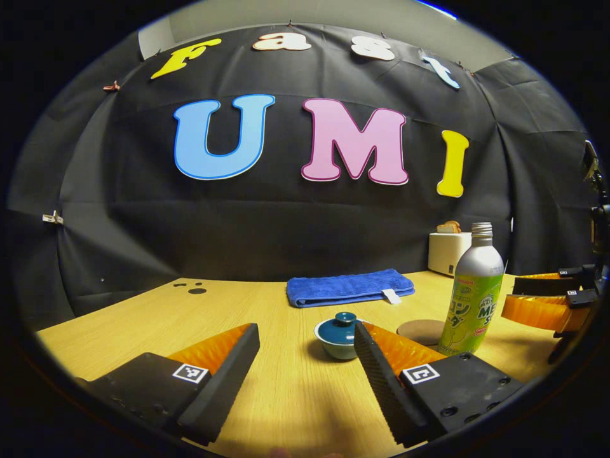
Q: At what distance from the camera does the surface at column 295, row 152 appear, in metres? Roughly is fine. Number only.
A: 0.60
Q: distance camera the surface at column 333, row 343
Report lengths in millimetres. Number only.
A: 205
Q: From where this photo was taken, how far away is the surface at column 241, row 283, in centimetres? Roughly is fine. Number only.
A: 61
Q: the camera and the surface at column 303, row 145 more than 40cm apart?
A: Yes
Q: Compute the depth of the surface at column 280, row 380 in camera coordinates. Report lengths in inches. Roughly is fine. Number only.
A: 7
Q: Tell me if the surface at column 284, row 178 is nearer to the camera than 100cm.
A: Yes
